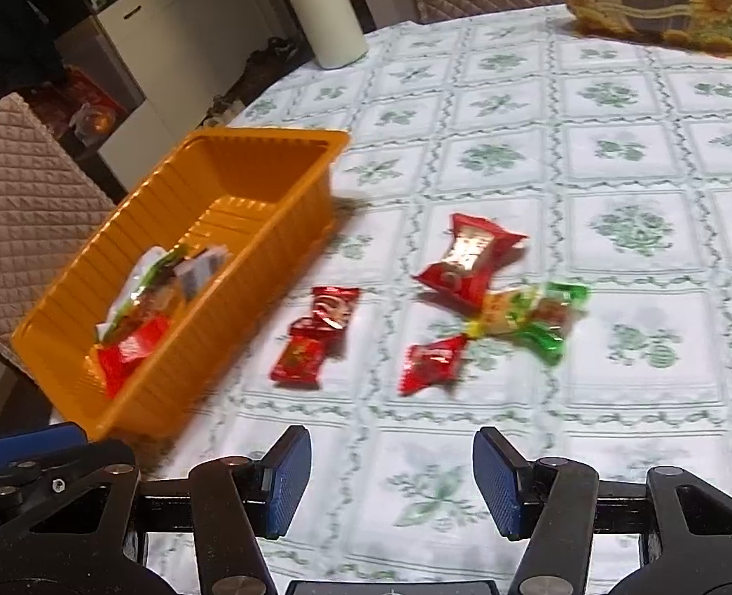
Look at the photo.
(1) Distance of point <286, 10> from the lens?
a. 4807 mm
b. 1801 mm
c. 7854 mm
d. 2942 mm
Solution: d.
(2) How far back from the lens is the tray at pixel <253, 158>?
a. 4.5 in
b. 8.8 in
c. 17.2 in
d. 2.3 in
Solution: c.
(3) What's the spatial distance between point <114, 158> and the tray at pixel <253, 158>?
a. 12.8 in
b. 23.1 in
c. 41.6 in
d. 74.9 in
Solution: d.
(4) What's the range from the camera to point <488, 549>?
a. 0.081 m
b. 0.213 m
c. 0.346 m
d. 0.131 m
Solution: b.
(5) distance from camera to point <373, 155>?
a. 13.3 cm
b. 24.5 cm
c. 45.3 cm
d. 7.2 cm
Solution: c.
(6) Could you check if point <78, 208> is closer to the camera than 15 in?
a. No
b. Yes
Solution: a.
